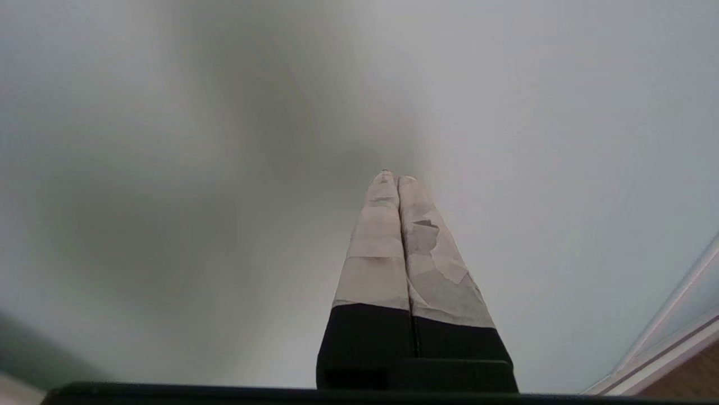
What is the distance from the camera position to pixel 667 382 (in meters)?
0.871

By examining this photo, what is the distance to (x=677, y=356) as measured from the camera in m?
0.849

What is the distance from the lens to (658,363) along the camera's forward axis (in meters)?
0.839
